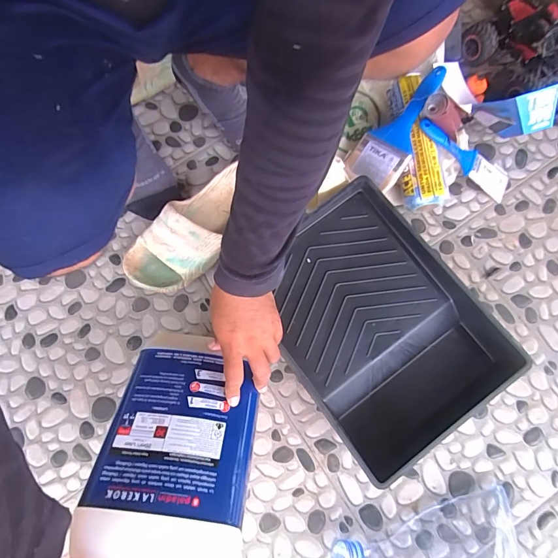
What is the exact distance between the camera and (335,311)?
58.7cm

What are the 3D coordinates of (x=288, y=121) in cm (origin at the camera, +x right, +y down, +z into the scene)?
(0.8, -13.7, 32.3)

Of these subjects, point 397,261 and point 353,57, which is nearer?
point 353,57

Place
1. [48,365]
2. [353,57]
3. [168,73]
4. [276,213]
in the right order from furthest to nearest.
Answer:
[168,73], [48,365], [276,213], [353,57]

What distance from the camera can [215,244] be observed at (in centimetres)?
59.8

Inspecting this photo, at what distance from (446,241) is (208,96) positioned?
0.468 m

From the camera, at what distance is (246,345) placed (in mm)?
442

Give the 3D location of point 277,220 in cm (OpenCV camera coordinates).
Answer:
(-0.2, -6.1, 38.5)

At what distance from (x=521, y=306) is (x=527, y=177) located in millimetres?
235

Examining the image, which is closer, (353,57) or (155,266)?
(353,57)

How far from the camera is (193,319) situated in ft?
2.057

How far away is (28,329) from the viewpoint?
62.5cm

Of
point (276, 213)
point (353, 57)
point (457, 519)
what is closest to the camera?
point (353, 57)

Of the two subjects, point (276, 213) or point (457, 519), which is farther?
point (457, 519)

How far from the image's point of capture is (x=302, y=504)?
1.819 feet

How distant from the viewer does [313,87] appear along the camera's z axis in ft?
0.986

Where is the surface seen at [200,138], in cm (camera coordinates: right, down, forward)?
(-15.1, -26.9, 71.0)

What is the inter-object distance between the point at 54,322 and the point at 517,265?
78.6 cm

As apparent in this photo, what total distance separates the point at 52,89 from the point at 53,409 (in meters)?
0.501

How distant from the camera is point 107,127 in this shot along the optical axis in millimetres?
316

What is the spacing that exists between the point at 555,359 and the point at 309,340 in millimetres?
389

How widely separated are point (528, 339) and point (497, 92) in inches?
17.10

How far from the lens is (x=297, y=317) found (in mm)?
583
